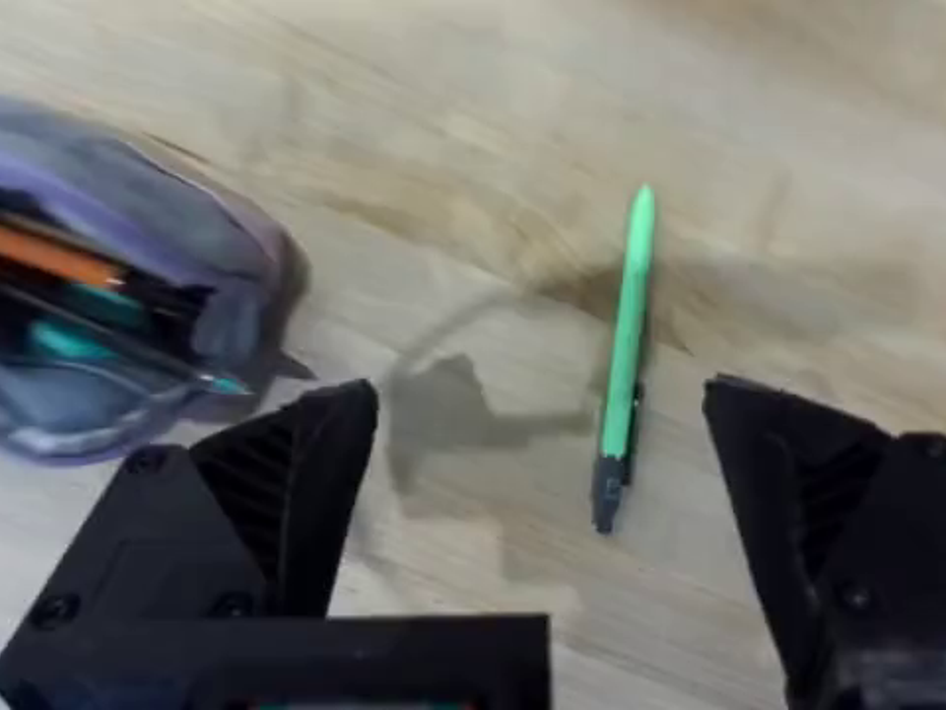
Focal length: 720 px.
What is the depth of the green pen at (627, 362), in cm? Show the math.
Actual size: about 14.5 cm
Endpoints: (604, 533), (651, 189)
Size in pixels = sqrt((651 - 604)^2 + (533 - 189)^2) = 347 px
Distance from the camera = focal length * actual size / size in pixels = 720 * 14.5 / 347 = 30.1 cm
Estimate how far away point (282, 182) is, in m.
0.306
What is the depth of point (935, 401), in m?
0.308
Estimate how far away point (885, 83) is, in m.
0.307
